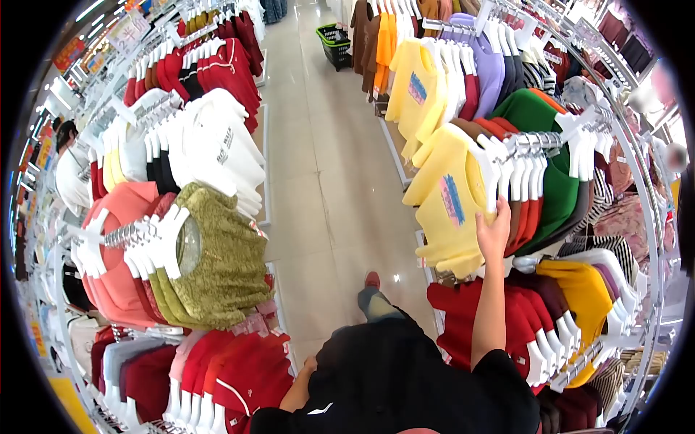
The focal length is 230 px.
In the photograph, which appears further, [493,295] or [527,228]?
[527,228]

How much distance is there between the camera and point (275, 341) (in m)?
0.839

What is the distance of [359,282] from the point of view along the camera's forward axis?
1.473m

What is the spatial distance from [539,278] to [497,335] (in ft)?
1.003

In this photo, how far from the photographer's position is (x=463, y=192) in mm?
587

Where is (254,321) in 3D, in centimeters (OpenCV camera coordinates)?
(-65.7, 66.3, 126.6)

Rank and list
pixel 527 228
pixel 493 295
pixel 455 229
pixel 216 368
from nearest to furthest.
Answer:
pixel 493 295 → pixel 216 368 → pixel 527 228 → pixel 455 229

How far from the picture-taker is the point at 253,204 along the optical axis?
3.351 feet

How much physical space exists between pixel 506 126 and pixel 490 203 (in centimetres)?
31.6

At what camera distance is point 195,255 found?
0.553 m

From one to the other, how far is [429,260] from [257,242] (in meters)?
0.791

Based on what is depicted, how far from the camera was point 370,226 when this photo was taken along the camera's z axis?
159.1cm

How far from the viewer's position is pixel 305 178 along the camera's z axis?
67.60 inches

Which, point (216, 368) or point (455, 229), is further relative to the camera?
point (455, 229)

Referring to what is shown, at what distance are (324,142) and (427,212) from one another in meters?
1.226

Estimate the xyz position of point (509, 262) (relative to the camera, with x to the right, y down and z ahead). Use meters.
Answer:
(0.579, 0.158, 0.683)

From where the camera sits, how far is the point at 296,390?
439 mm

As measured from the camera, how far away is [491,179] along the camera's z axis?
0.444 m

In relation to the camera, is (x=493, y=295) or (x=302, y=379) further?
(x=302, y=379)

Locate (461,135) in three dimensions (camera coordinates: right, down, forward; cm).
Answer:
(29.5, -23.6, 53.5)

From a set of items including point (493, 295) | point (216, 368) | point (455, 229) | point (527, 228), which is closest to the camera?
point (493, 295)

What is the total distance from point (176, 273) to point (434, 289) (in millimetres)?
982

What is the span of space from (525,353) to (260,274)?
1.073 m
